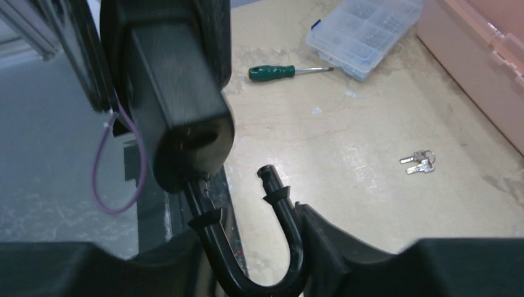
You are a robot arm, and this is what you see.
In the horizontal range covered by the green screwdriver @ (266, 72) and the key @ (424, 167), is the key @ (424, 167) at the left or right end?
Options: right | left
right
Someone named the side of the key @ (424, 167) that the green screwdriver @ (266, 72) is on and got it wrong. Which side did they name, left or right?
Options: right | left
right
